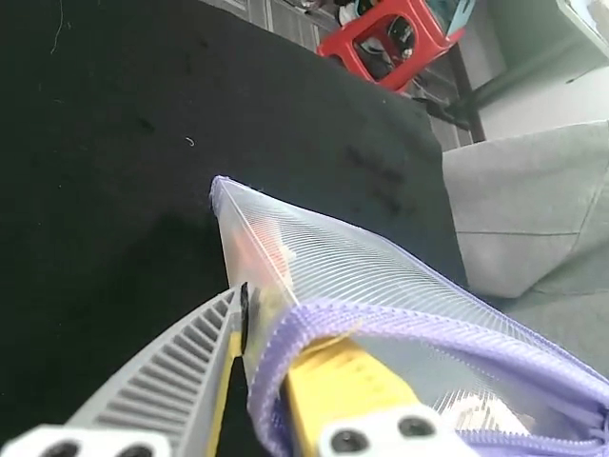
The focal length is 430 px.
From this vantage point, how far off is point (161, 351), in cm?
10.4
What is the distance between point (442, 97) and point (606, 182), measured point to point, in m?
1.940
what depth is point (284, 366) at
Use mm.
102
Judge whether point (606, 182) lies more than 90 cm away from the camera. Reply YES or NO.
NO
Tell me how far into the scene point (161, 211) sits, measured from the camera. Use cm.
29.6
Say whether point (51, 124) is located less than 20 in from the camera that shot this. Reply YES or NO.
YES
